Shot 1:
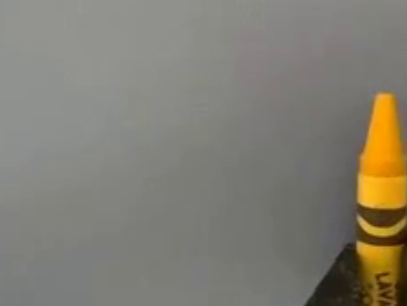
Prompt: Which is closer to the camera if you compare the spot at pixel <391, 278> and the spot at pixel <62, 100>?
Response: The spot at pixel <391, 278>

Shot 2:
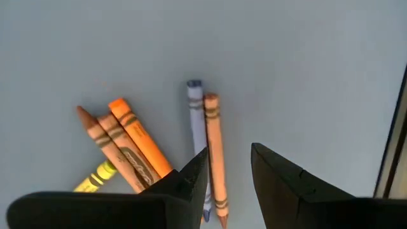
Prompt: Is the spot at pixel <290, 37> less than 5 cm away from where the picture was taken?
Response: No

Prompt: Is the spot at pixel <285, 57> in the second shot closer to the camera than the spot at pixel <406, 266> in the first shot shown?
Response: No

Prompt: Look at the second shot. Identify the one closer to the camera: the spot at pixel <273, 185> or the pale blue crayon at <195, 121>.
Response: The spot at pixel <273, 185>

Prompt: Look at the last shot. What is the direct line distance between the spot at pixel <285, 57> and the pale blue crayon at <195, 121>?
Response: 6.6 cm

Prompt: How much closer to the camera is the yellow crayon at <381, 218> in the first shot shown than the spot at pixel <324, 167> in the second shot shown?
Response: 5.2 cm

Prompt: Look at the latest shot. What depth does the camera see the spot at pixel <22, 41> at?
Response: 9.8 cm

